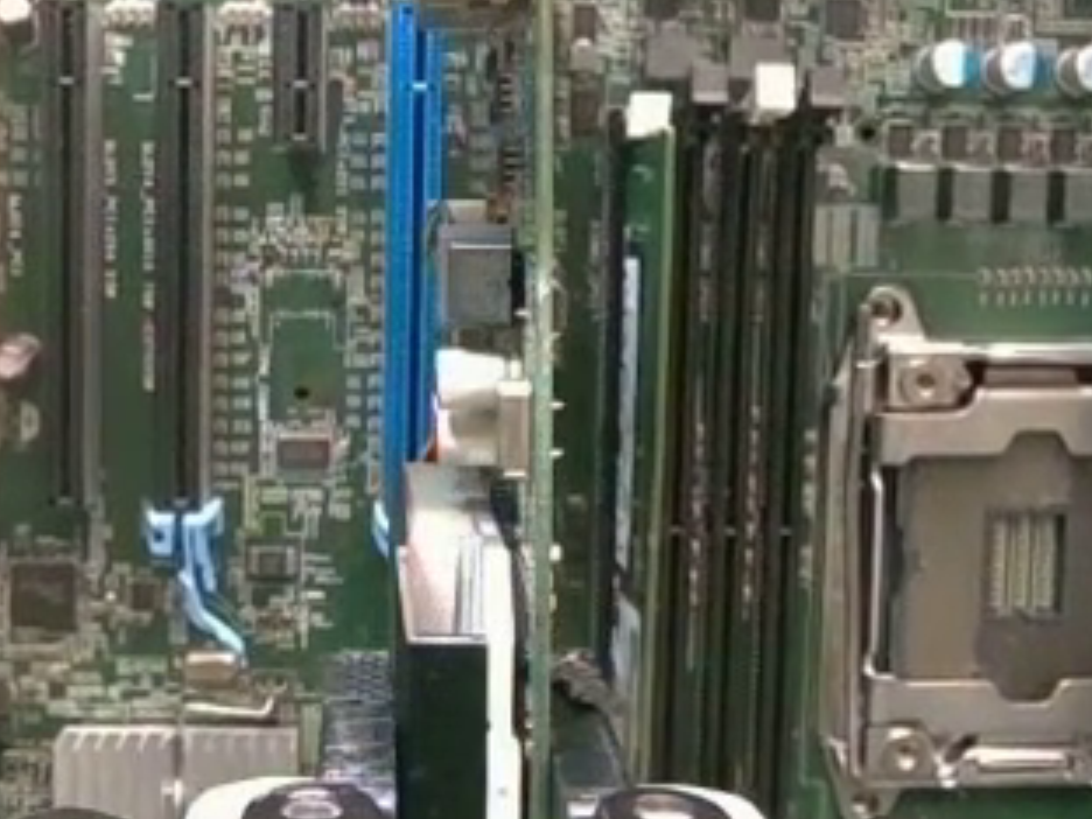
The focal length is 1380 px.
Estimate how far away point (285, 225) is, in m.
0.25
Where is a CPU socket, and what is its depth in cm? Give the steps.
Position in the image: (1023, 491)
Endpoints: (1018, 786), (1027, 345)
Span in the image = √((1027 - 1018)² + (786 - 345)²) = 441 px
Real span ≈ 8.4 cm
Distance from the camera = focal length · real span / span in the image = 1380 · 8.4 / 441 = 26.3 cm
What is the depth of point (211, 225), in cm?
24.9
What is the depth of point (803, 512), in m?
0.25
